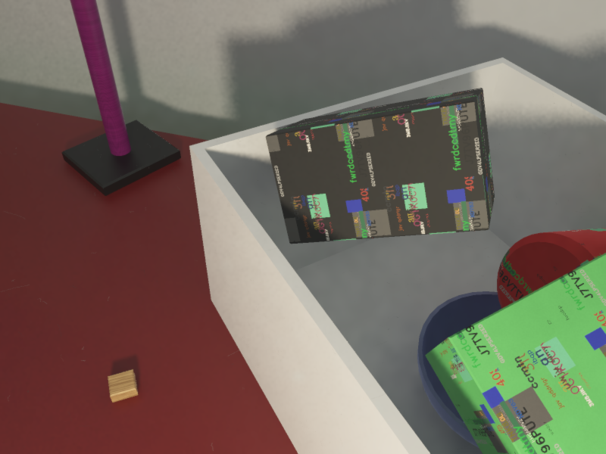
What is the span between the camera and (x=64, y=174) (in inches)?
23.93

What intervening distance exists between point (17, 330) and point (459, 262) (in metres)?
0.41

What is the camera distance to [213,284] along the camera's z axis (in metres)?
0.45

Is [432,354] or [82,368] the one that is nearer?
[432,354]

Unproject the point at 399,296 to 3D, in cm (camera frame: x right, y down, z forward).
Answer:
(8.9, 6.5, 48.9)

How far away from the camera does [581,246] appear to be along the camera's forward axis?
1.109 feet

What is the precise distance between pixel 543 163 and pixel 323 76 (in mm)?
328

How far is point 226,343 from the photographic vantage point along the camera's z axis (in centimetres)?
45.0

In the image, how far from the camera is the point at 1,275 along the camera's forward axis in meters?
0.50

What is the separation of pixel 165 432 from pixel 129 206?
26.4cm

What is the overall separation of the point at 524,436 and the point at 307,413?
138mm

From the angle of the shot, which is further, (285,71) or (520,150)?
(285,71)

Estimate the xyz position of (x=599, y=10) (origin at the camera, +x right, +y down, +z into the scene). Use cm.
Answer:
(31.6, -23.1, 56.4)

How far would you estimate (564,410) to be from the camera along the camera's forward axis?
234mm

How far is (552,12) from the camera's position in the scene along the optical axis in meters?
0.58

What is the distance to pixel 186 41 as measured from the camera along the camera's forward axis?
716 millimetres

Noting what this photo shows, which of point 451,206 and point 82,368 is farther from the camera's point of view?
point 82,368
